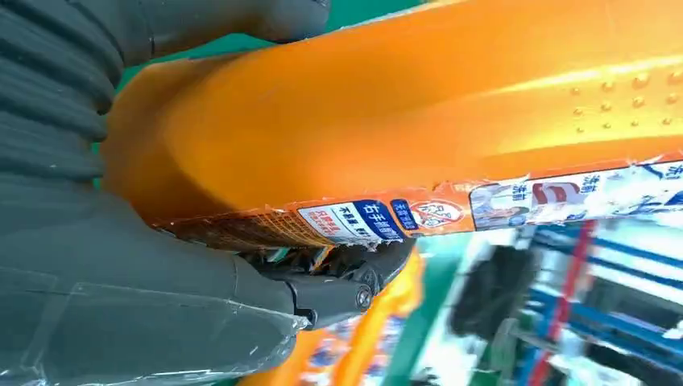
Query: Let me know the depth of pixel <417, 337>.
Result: 66.7 cm.
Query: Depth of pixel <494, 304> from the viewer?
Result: Around 82.3 cm.
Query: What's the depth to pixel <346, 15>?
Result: Estimated at 34.1 cm.
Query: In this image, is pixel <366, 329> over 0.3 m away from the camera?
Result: yes
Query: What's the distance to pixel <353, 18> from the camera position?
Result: That's 34.8 cm.
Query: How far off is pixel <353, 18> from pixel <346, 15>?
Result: roughly 1.0 cm
